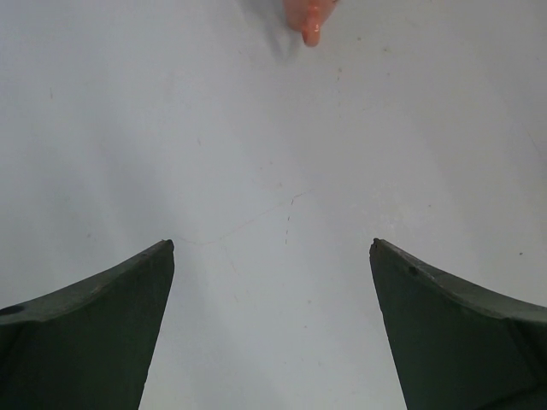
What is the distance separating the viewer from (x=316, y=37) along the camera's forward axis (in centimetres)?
33.6

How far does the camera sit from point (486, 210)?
397 millimetres

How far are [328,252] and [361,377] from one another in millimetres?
148

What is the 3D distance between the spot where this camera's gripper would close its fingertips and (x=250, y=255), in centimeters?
23.3

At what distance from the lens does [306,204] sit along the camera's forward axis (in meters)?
0.385

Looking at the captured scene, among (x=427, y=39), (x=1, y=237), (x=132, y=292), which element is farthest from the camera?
(x=427, y=39)

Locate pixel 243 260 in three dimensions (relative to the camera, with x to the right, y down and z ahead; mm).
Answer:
(-38, 60, 377)

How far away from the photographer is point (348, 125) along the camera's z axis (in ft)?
1.289

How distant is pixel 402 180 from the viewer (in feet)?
1.289

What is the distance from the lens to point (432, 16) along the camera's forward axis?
16.02 inches

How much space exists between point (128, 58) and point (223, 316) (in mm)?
314

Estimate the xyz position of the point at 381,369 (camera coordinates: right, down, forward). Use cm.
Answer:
(12.0, 18.5, 38.0)

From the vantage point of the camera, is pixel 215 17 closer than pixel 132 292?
No

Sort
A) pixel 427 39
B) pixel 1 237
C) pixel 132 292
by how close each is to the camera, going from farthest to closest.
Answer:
pixel 427 39
pixel 1 237
pixel 132 292

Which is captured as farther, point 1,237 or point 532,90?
point 532,90

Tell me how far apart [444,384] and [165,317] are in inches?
13.30

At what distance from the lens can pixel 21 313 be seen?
7.2cm

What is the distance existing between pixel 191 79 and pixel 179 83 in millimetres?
14

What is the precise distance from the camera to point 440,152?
0.398 m

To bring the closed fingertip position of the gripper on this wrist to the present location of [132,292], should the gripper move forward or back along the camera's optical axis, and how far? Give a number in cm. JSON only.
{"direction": "back", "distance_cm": 4.3}

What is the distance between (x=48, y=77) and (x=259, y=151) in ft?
0.834

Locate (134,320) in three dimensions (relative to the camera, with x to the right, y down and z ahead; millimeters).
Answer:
(-46, 37, 107)

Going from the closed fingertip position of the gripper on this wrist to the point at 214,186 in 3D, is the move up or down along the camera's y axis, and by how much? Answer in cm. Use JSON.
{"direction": "up", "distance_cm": 4.2}

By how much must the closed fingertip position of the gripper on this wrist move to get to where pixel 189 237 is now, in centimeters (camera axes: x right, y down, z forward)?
(-9.6, 1.6, 22.6)

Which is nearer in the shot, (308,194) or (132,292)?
(132,292)

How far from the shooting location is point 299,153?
38.8 cm

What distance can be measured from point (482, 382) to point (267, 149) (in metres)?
0.337
